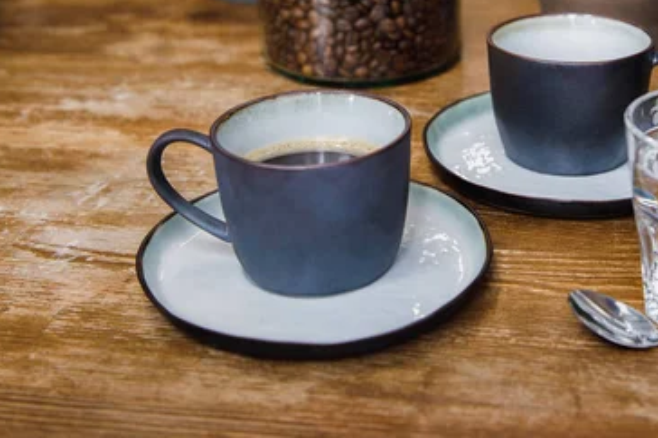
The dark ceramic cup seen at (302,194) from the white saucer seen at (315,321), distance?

about 0.053 metres

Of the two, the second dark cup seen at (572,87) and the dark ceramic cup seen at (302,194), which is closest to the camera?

the dark ceramic cup

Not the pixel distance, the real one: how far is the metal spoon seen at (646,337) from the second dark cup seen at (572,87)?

about 0.143 metres

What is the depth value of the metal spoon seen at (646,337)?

about 0.672 metres

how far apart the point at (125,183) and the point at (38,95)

about 0.152 metres

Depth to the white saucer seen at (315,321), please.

about 0.676 metres

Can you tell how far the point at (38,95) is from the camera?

about 0.951 metres

